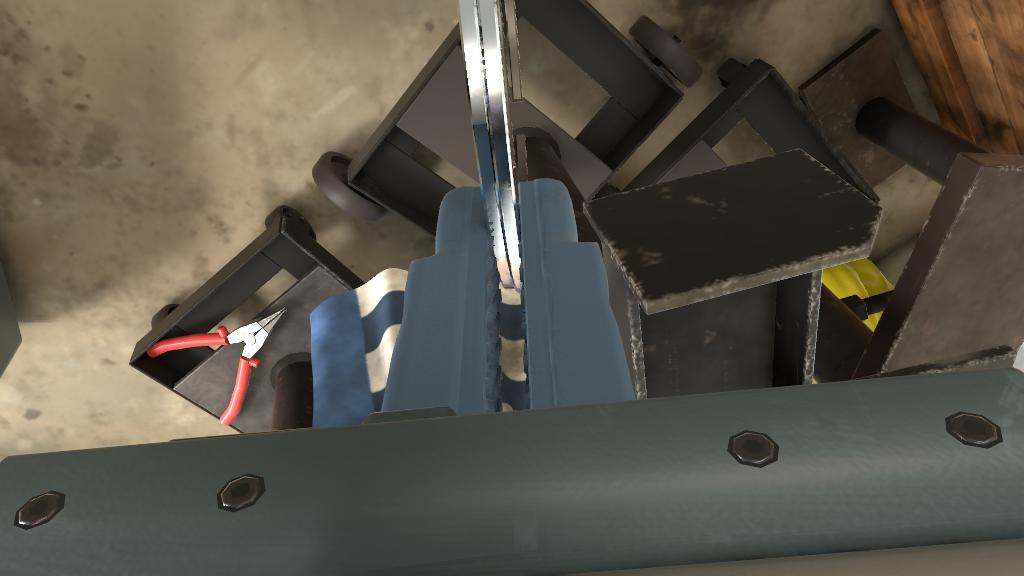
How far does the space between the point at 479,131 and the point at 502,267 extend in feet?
0.117

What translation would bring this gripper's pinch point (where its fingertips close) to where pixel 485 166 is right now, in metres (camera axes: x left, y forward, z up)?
(0.004, -0.035, 0.007)

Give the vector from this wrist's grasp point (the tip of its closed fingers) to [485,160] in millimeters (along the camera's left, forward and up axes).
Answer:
(4, -35, 8)

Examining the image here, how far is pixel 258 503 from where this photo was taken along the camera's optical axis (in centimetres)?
7.1

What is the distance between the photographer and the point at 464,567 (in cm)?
6.3

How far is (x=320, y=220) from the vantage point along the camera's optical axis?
2.884 feet

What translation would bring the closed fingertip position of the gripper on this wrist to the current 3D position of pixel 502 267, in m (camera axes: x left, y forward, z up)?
(0.001, -0.011, -0.010)

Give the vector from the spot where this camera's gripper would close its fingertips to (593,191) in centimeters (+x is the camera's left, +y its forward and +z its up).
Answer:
(-9.1, 65.0, 9.3)

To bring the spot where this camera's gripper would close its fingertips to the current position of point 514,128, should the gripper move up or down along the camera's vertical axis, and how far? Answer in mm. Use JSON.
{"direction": "up", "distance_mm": 150}

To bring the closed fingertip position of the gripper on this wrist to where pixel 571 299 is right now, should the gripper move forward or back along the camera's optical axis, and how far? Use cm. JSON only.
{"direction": "back", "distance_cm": 4.6}

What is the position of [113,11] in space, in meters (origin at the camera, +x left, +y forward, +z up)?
(0.391, 0.717, 0.271)

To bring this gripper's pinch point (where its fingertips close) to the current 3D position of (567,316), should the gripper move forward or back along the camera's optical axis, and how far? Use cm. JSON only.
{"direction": "back", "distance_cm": 5.1}

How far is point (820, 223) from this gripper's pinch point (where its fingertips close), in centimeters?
16.8

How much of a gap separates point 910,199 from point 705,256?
0.917 m

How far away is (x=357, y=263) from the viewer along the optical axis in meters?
0.920

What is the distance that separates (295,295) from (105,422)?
0.385 meters

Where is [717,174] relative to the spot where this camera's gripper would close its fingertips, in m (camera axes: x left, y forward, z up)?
(-0.093, 0.163, 0.036)

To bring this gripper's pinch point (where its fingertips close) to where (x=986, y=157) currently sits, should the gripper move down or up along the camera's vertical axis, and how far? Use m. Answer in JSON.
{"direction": "up", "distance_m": 0.058}

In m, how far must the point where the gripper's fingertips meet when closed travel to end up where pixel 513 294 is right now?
0.416

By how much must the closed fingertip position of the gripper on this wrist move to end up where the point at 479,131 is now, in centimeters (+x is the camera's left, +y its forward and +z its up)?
(0.5, -3.9, 1.2)
